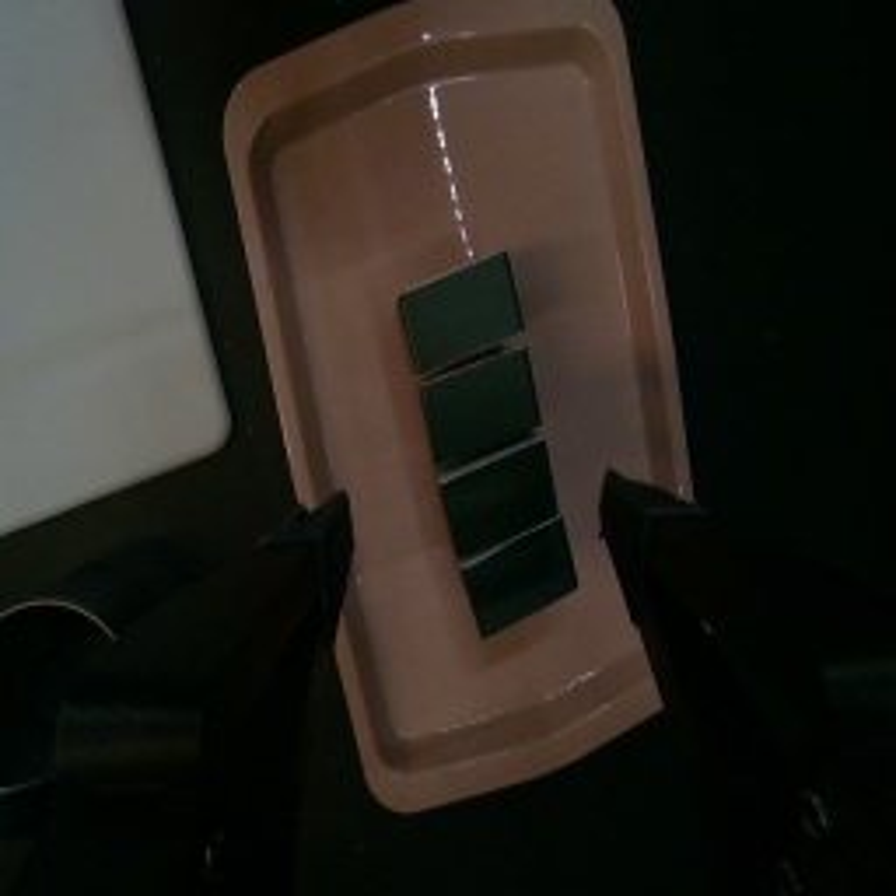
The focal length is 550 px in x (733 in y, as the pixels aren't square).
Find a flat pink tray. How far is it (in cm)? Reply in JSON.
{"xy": [313, 250], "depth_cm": 21.3}
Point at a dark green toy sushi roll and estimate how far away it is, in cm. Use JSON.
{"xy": [484, 453], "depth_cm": 20.0}
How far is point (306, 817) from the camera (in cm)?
22.8
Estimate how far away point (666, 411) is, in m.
0.23
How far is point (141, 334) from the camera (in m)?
0.20
